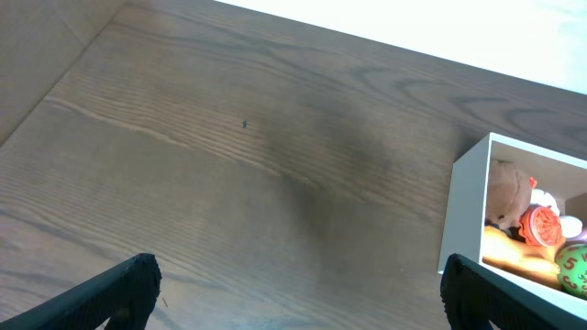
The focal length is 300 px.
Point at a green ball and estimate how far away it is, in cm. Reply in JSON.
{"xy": [571, 257], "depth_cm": 36.0}
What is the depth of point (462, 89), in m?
0.565
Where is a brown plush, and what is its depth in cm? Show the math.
Location: (508, 184)
Edge pixels: (505, 229), (512, 163)
Span in the image = √((512 - 505)² + (229 - 163)²) = 66 px
True span ≈ 8.9 cm
Distance from the camera = focal length × true span / span in the image = 300 × 8.9 / 66 = 40.5 cm
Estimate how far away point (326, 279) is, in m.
0.416
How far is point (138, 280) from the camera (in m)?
0.086
